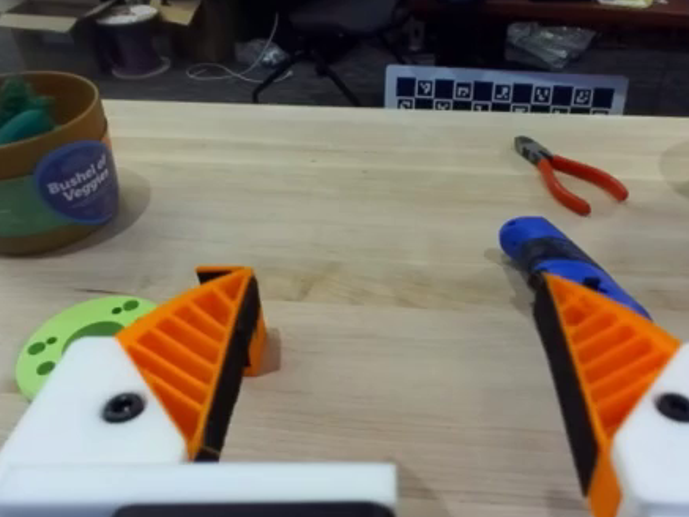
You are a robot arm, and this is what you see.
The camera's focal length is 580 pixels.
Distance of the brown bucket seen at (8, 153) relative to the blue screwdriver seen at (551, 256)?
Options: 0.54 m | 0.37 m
0.37 m

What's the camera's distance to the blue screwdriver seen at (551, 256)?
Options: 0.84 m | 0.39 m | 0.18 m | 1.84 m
0.39 m

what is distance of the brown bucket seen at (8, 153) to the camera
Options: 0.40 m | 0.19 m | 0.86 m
0.40 m

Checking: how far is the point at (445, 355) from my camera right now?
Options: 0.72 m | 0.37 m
0.37 m

